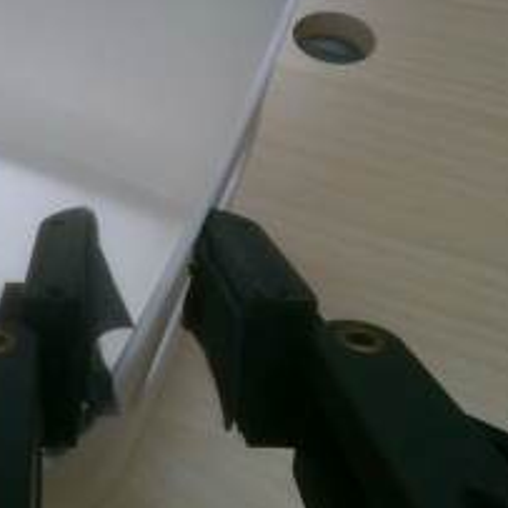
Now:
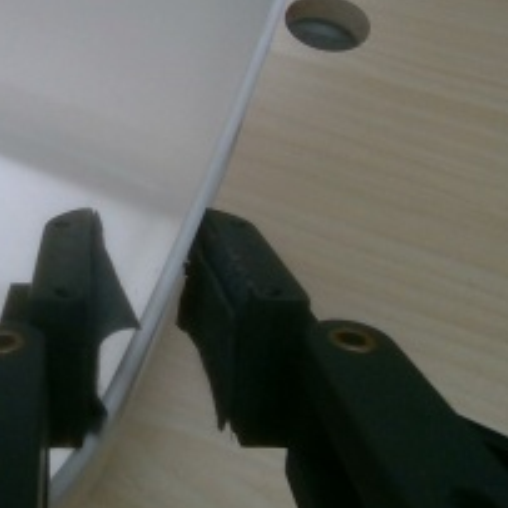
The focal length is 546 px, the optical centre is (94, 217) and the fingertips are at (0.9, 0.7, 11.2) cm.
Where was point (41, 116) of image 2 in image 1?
[60, 126]
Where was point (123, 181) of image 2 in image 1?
[134, 187]
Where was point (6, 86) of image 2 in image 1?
[26, 97]
